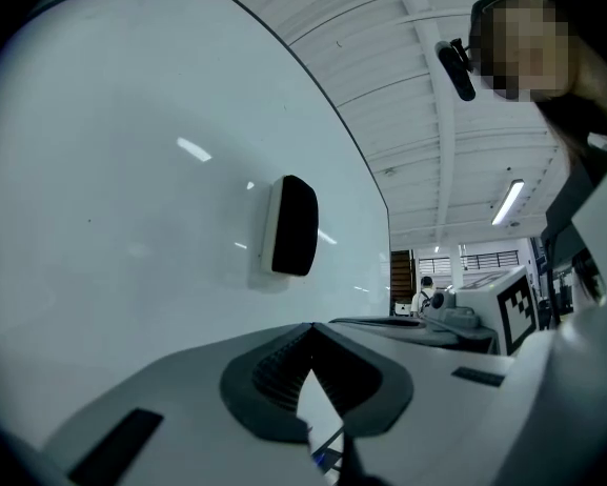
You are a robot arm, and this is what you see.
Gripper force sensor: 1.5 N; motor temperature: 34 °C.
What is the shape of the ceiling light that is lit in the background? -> The light is long, narrow and roughly rectangular.
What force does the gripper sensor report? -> 1.5 N
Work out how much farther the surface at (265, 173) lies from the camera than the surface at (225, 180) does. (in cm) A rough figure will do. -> about 4 centimeters
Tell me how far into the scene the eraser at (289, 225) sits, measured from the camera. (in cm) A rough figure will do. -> about 17 centimeters
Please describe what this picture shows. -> A gripper is positioned in front of a glossy white board bearing a black and white eraser, with a person and an indoor workspace visible to the right.
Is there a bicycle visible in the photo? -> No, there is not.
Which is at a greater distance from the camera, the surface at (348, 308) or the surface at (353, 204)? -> the surface at (353, 204)
